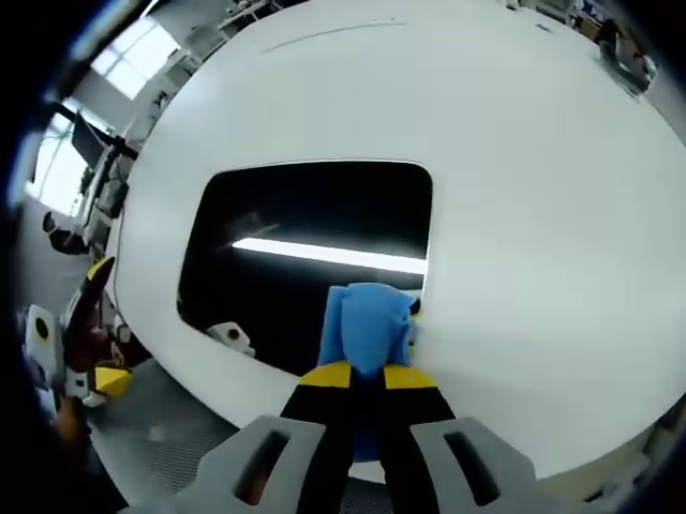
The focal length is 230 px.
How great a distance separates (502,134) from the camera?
140 millimetres

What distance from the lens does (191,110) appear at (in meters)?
0.297

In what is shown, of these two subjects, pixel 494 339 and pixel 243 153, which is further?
pixel 243 153

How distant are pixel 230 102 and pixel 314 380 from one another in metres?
0.385

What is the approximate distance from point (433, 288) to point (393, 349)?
0.159ft

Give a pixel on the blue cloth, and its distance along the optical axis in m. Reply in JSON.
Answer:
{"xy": [367, 327], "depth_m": 0.102}

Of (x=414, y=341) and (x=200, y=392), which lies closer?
(x=414, y=341)

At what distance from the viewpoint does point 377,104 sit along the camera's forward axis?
0.566 ft

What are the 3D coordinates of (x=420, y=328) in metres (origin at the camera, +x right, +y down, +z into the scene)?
(0.038, 0.040, 0.130)

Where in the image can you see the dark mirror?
[311, 246]

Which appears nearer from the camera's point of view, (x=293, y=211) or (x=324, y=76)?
(x=293, y=211)

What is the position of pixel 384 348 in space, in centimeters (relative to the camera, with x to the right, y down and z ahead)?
(1.2, 4.1, 10.1)

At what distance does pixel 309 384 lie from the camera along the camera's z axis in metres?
0.081

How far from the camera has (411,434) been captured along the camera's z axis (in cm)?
5.3

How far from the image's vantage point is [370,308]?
0.344 ft

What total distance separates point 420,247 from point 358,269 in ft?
0.133

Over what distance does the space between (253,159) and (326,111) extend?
8.6cm

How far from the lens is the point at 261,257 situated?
160 mm

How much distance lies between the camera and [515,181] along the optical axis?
0.431ft
